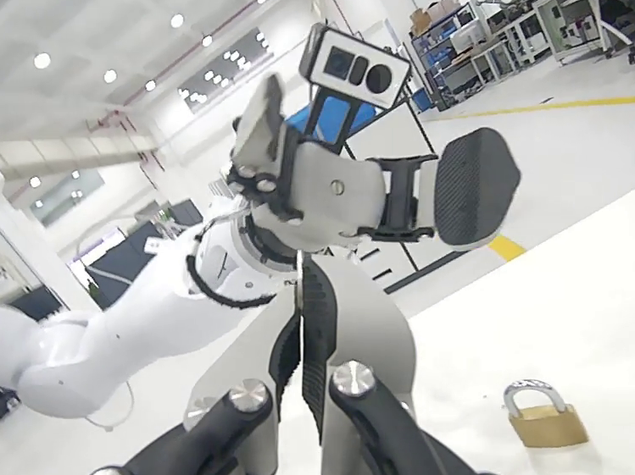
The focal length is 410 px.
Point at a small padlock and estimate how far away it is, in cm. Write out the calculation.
Location: (542, 426)
Edges: (514, 430), (566, 404)
Size in pixels = √((566 − 514)² + (430 − 404)²) = 58 px
True size ≈ 4.1 cm
Depth = focal length × true size ÷ size in pixels = 410 × 4.1 ÷ 58 = 29.0 cm
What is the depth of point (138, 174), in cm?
593.6
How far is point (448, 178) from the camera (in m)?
0.201
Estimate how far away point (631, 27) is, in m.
3.414
